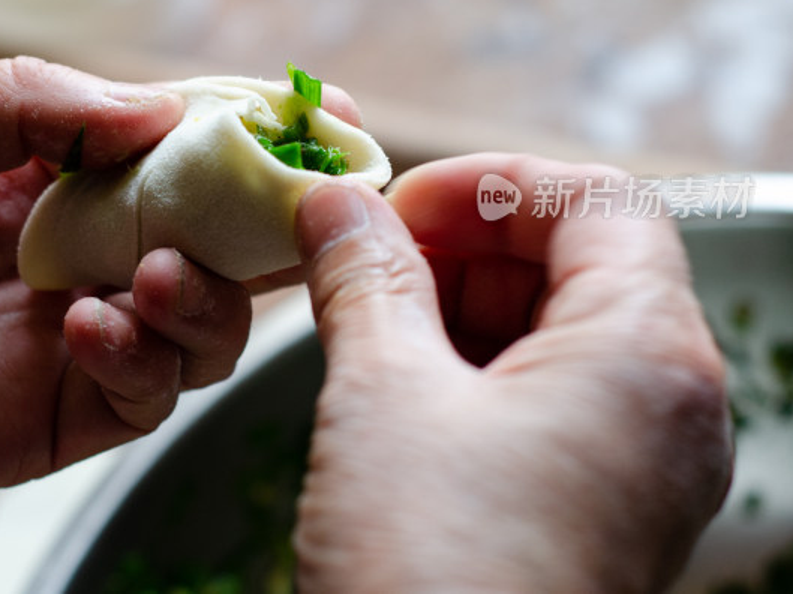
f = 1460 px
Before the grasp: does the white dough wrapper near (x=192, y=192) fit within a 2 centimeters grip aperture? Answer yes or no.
no

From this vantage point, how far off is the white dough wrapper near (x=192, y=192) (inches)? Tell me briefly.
The white dough wrapper near (x=192, y=192) has a depth from the camera of 11.1 inches.

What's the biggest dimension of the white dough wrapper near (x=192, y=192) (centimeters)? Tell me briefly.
Physically, the white dough wrapper near (x=192, y=192) is about 7.2 centimeters in length.

